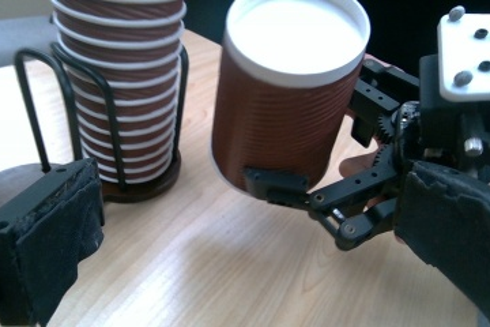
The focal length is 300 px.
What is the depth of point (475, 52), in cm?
12.5
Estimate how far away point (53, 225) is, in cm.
6.5
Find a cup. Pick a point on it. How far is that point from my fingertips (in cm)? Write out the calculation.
Where the fingertips would meet: at (244, 168), depth ≈ 11.2 cm
Cup: at (294, 42), depth ≈ 14.2 cm
Ahead = object depth − fingertip depth = 14.2 − 11.2 = 3.0 cm
Right of the fingertips ≈ 2.7 cm
Down from the fingertips ≈ -6.0 cm
Total distance = √(ahead² + right² + down²) = √(3.0² + 2.7² + (-6.0)²) = 7.2 cm
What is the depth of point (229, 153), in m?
0.186
